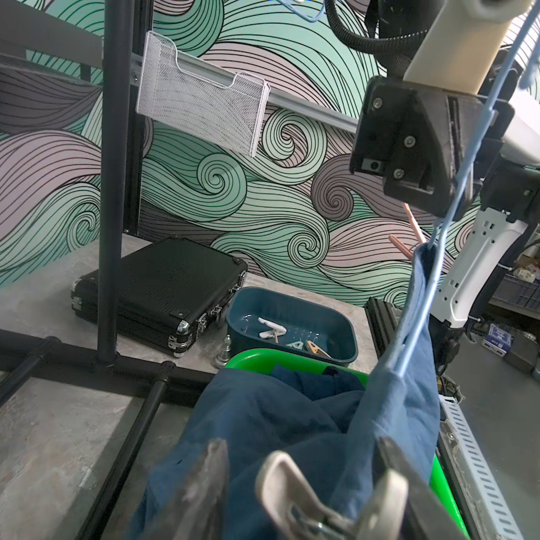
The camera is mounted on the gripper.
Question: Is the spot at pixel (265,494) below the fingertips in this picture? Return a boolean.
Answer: True.

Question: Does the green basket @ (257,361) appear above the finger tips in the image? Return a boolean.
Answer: True.

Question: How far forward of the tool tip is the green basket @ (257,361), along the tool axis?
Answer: Something like 261 millimetres.

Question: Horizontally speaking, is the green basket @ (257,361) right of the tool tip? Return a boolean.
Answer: false

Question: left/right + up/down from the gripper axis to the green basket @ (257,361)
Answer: The gripper should go 57 millimetres left and 200 millimetres down.

